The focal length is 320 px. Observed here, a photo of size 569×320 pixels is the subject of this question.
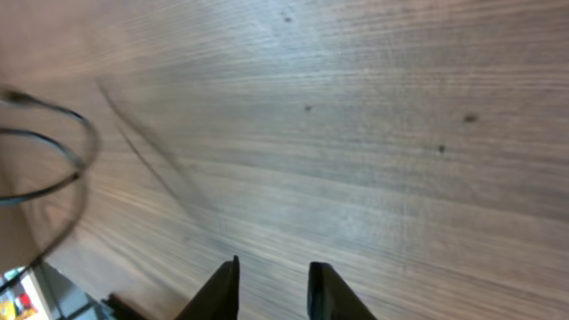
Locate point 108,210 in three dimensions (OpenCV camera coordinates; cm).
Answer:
(-23.6, 6.8, 42.6)

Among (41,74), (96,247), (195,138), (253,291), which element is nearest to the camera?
(195,138)

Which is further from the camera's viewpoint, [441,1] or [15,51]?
[15,51]

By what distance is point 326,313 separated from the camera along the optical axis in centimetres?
7.3

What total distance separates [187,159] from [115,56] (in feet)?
0.400

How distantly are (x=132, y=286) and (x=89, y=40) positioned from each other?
344 millimetres

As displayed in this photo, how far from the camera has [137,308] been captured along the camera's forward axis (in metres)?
0.486

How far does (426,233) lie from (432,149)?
1.88 inches

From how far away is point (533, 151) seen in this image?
134mm

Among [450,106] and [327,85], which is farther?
[327,85]

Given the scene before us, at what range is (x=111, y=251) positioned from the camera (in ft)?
1.555

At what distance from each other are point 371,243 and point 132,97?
24.7cm

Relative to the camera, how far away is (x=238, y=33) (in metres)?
0.203

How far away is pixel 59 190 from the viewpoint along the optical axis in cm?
52.7

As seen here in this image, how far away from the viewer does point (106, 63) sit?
30.9 centimetres

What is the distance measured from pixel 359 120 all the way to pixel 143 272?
0.377 meters

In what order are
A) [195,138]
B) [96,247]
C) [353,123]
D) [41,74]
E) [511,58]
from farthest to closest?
[96,247]
[41,74]
[195,138]
[353,123]
[511,58]

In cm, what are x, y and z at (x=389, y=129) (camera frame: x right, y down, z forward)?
(5.3, -1.6, 16.6)

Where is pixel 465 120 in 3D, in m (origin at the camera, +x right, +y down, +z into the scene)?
(0.081, -0.018, 0.144)

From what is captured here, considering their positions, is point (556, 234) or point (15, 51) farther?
point (15, 51)

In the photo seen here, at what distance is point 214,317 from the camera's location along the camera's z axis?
63 millimetres

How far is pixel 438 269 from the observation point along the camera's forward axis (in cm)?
17.5

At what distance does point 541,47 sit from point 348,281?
16.5 centimetres
